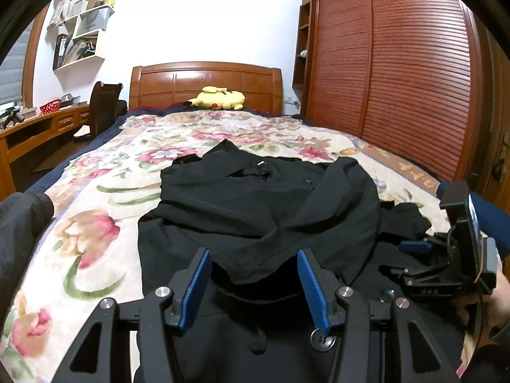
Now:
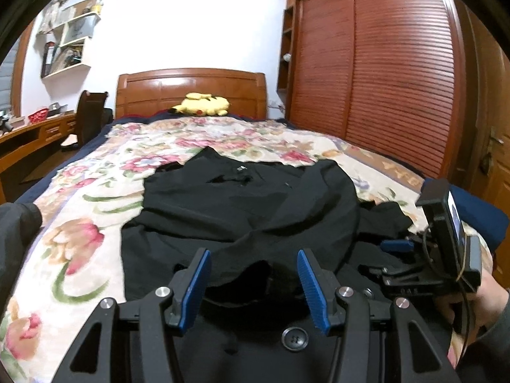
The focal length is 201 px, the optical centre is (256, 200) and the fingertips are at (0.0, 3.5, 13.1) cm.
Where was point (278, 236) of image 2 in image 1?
[303, 233]
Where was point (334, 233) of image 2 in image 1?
[358, 232]
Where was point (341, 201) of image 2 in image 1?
[363, 200]
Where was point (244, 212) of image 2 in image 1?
[267, 207]
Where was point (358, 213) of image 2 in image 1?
[380, 213]
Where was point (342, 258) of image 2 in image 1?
[366, 257]
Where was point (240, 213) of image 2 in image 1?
[263, 208]
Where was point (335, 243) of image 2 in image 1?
[360, 242]
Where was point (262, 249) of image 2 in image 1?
[289, 246]
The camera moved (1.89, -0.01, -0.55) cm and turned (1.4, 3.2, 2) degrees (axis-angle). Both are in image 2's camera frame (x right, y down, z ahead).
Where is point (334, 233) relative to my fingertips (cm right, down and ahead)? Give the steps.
Same point in image 1: (358, 232)
Lens distortion: too large to triangulate
Depth by eye: about 26.7 cm
Right of the camera: about 11.1 cm
Down from the camera: about 4.7 cm
Offset = (right, down, depth) - fingertips = (11.1, 4.7, 26.7) - (0.0, 3.5, 13.1) = (11.1, 1.2, 13.6) cm
Between the fingers? no
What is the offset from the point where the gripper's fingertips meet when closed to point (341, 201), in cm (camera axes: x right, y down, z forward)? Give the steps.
Same point in image 1: (363, 200)
Lens distortion: too large to triangulate
Depth by eye: about 32.4 cm
Right of the camera: about 14.6 cm
Down from the camera: about 0.0 cm
Offset = (right, down, depth) - fingertips = (14.6, 0.0, 32.4) - (0.0, 3.5, 13.1) = (14.6, -3.5, 19.3) cm
Between the fingers? no
